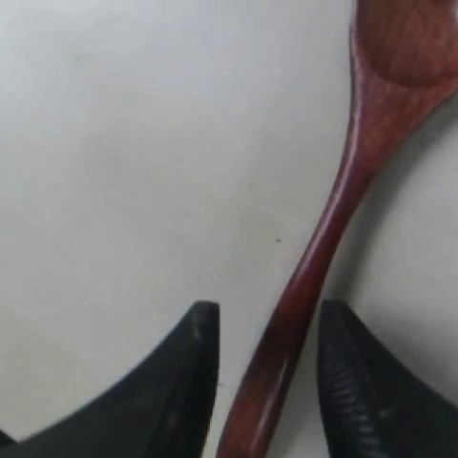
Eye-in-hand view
Left or right: where is the spoon at x=418, y=50 relative to the jaws? Use a full sentence.
To center on the spoon at x=418, y=50, the arm must translate right.
How far is the spoon at x=418, y=50 beyond where the jaws currently end, along the gripper axis? Use a full sentence.
The approach-axis offset between the TCP and the spoon at x=418, y=50 is 0.8 inches.
